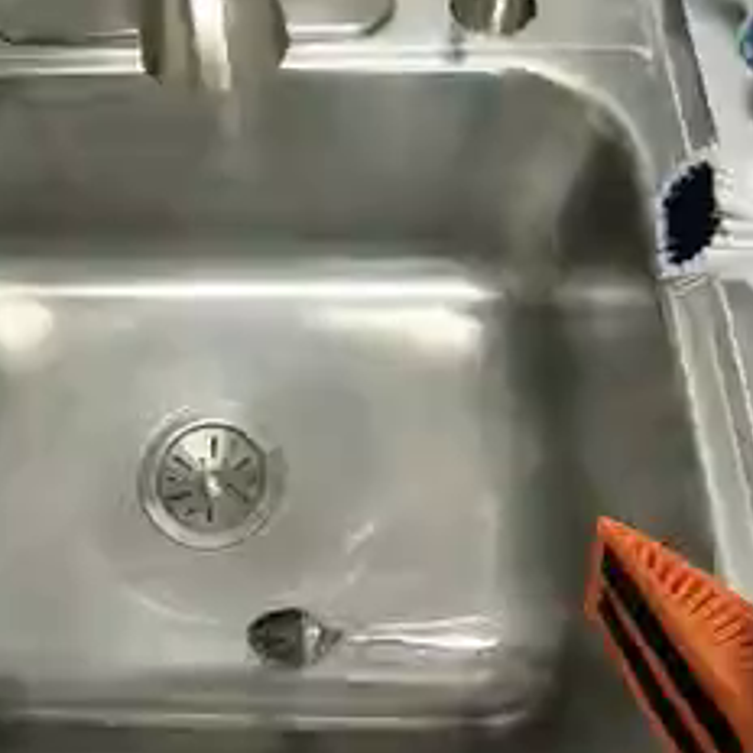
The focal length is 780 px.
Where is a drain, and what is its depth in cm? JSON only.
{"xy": [206, 478], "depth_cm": 61.3}
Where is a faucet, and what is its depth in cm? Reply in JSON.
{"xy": [215, 27], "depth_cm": 25.6}
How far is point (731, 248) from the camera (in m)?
0.373
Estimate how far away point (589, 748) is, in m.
0.402
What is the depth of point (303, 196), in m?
0.584
